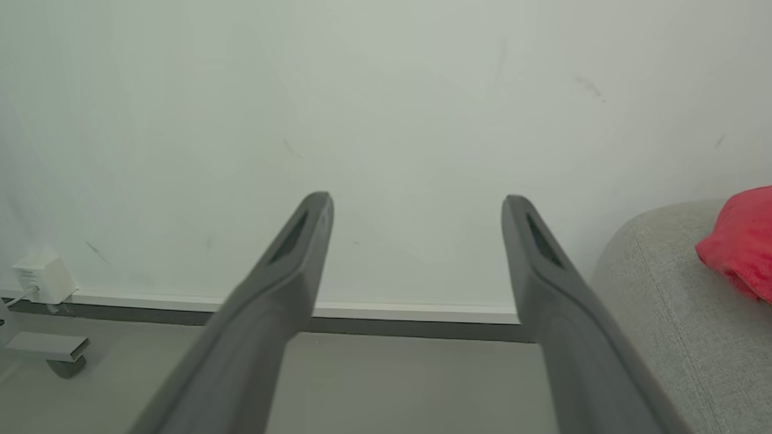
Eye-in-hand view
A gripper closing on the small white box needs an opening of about 10.0 cm.
